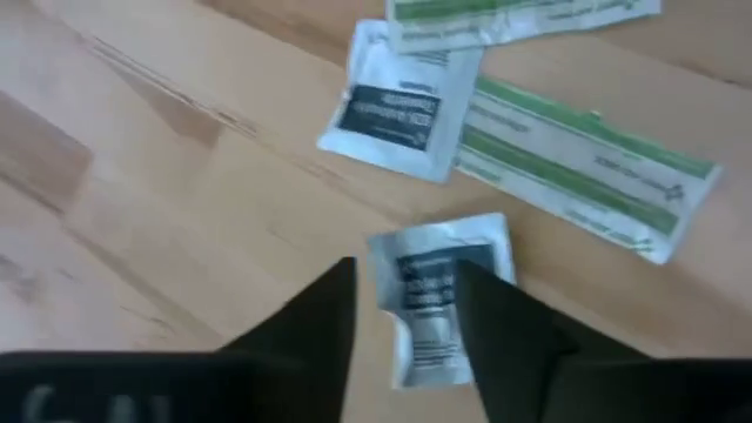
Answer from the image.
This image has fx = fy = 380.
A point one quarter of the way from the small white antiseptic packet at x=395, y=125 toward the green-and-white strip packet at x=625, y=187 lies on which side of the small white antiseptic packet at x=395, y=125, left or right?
right
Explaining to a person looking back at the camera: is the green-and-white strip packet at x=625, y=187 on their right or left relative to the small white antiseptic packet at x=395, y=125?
left
